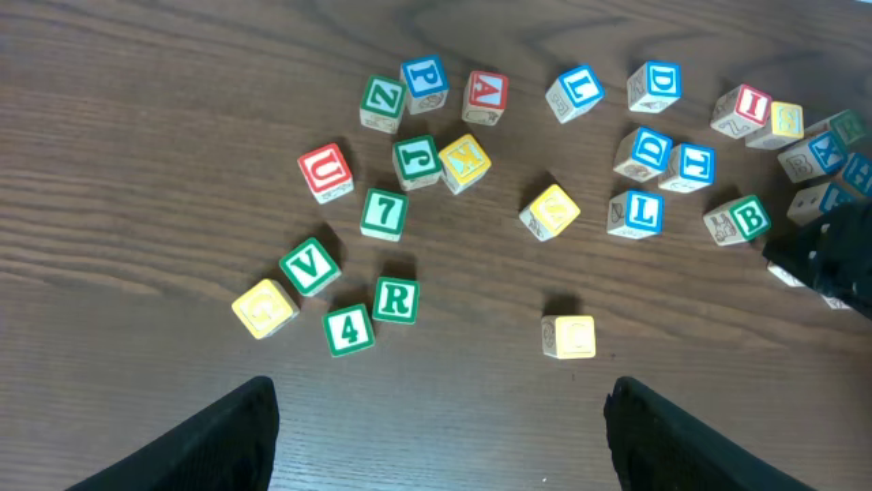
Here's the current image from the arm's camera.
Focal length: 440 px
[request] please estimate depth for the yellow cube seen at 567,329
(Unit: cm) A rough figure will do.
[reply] Roughly 32 cm
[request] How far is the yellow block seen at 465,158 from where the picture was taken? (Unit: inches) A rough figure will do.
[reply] Roughly 13 in
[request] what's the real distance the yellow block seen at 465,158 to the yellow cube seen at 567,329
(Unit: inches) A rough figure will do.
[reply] Roughly 6 in
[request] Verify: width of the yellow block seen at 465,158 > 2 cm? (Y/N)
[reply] Y
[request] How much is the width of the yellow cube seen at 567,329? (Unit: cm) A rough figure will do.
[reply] Roughly 4 cm
